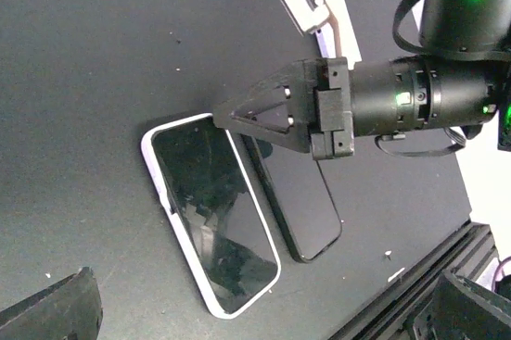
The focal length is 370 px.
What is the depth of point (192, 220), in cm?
26.4
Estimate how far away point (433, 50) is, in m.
0.231
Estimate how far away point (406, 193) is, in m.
0.517
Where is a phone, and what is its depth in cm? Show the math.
Position in the image: (204, 189)
Edges: (177, 121), (250, 305)
Apparent size = sqrt((250 - 177)^2 + (305 - 121)^2) = 198 px
Real size: about 15.2 cm
Depth = focal length * real size / apparent size = 370 * 15.2 / 198 = 28.4 cm
